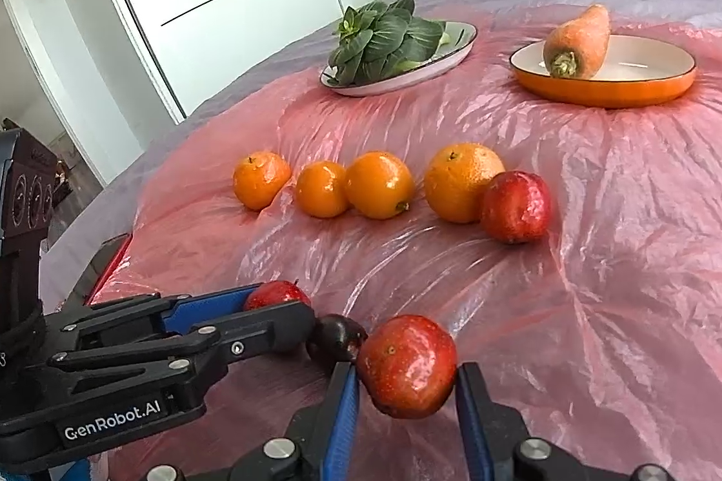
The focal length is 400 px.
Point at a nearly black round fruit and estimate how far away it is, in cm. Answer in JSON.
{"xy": [337, 337], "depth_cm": 15.6}
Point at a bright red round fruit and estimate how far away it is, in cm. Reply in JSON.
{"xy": [408, 360], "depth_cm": 11.1}
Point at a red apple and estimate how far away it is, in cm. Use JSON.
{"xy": [515, 203], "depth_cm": 16.6}
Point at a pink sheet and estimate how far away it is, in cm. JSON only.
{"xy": [709, 316], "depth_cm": 11.2}
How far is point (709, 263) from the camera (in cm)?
12.6
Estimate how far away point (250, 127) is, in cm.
34.4
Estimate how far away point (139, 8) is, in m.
0.667
